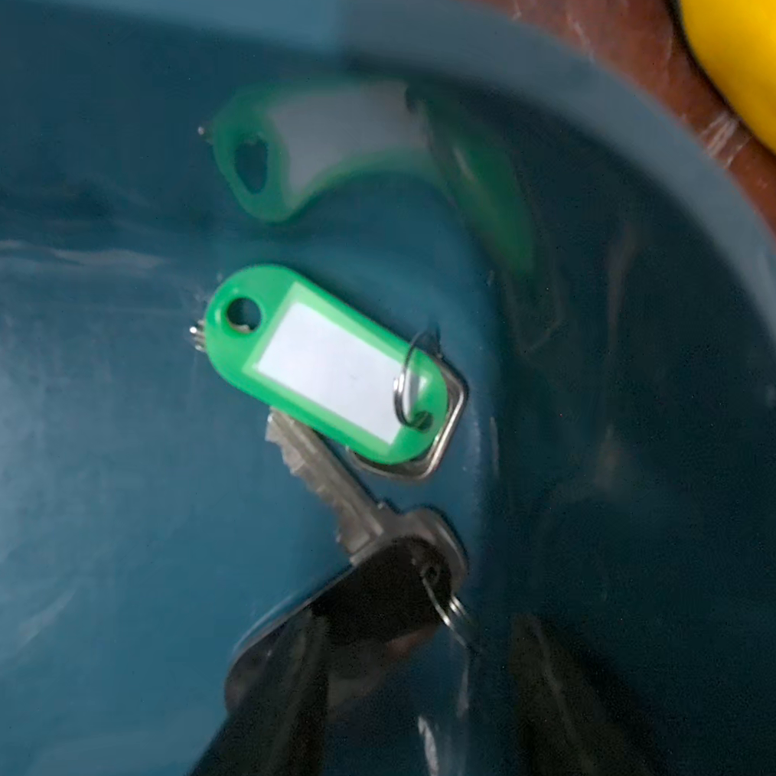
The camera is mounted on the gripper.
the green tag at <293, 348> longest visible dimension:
49 millimeters.
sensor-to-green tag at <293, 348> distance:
94 millimeters.
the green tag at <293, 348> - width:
22 millimeters.
